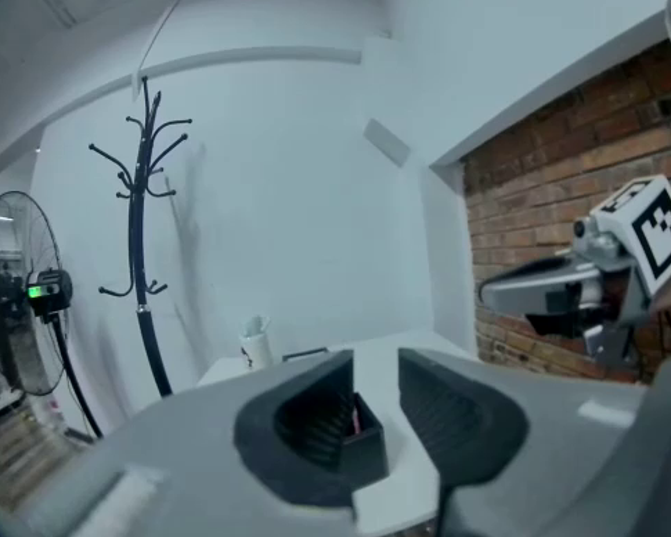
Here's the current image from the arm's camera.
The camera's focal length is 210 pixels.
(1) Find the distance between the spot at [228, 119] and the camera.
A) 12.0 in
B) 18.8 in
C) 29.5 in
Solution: C
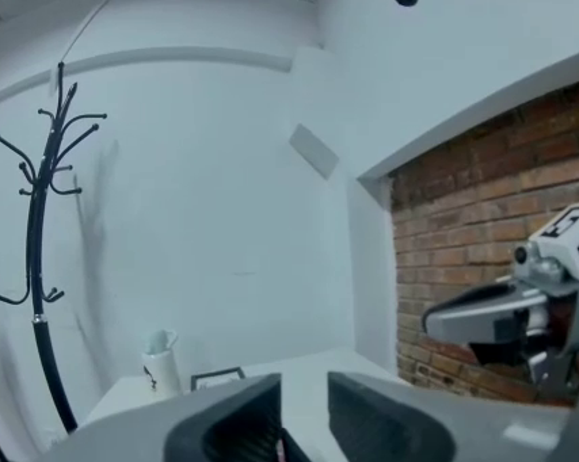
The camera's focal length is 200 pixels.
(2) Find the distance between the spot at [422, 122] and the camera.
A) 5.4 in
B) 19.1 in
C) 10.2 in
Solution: B
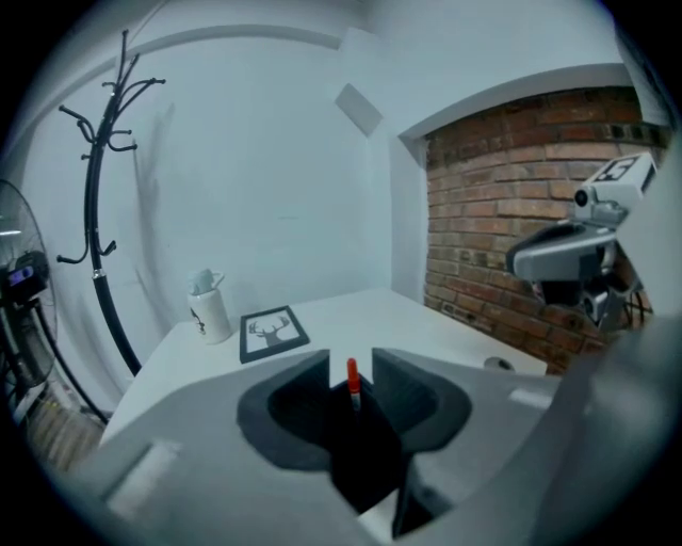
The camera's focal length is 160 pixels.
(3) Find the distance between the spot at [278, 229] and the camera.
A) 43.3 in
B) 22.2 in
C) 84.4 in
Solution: B
